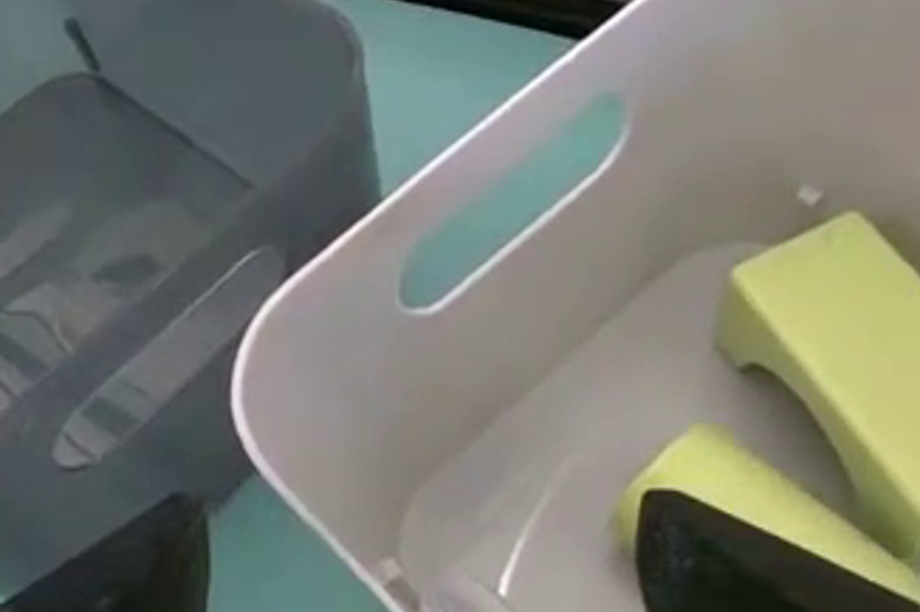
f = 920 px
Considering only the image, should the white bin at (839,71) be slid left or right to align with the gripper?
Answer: left
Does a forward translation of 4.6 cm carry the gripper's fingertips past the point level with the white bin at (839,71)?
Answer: nope
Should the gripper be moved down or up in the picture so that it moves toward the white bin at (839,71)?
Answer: up
